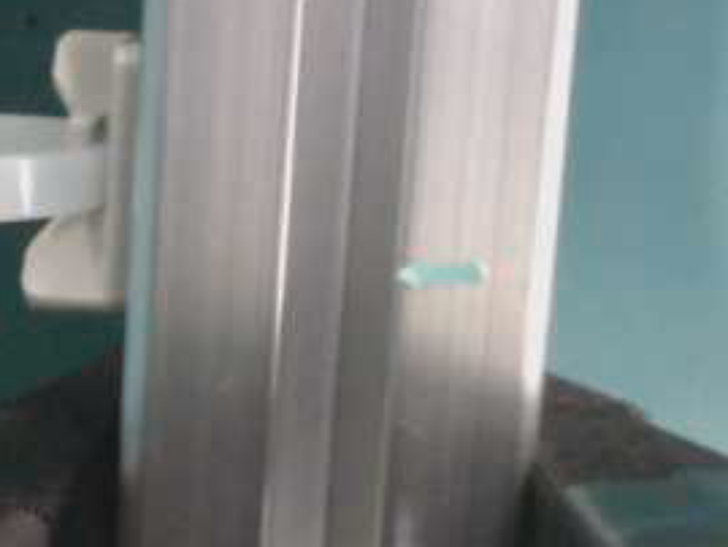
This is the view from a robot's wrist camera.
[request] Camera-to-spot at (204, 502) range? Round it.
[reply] 11 cm
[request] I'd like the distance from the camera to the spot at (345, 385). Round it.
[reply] 11 cm
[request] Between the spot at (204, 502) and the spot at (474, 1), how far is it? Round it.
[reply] 4 cm
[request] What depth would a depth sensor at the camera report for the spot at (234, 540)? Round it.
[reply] 11 cm
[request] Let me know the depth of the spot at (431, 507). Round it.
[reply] 12 cm
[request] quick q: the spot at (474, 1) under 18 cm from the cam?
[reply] Yes
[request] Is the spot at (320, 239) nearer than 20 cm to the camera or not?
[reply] Yes
